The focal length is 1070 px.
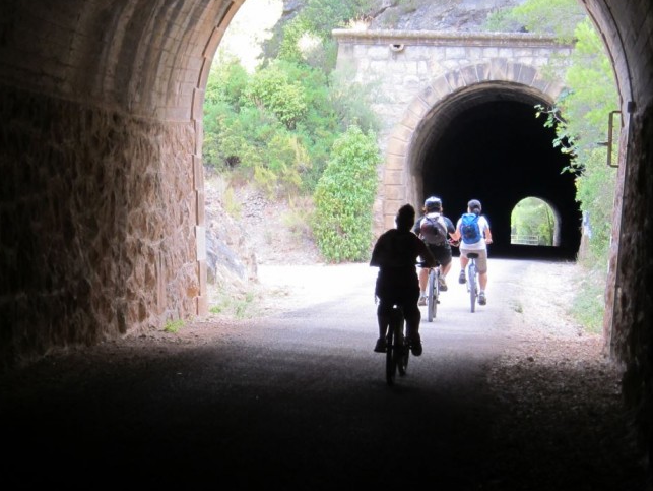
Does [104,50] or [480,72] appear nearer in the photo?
[104,50]

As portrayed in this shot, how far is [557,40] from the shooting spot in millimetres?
24425

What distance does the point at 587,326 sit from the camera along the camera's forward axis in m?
13.6

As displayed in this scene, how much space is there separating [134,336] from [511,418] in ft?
16.8

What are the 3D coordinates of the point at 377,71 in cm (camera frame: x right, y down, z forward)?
(122, -416, 2564)

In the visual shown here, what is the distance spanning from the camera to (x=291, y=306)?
15.9 m

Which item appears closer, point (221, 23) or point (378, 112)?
point (221, 23)

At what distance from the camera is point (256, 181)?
2528 cm

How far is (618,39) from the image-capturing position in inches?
376

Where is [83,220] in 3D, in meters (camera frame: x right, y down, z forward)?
(-2.36, -0.24, 10.27)

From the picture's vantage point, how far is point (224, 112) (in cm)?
2566

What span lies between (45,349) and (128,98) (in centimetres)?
337

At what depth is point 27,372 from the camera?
850 centimetres

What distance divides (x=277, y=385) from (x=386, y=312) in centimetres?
113

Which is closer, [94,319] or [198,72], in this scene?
[94,319]

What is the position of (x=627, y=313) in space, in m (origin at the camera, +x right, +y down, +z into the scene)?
(2.38, 0.54, 8.73)

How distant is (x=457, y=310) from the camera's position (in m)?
15.4

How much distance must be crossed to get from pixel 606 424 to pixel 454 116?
22.1 metres

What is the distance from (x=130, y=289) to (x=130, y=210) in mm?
852

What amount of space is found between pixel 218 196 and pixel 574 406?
17.0 m

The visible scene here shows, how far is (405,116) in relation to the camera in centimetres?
2534

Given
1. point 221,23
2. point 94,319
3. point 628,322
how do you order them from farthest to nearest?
point 221,23 > point 94,319 > point 628,322

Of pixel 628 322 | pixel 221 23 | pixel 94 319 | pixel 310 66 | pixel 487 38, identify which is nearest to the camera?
pixel 628 322
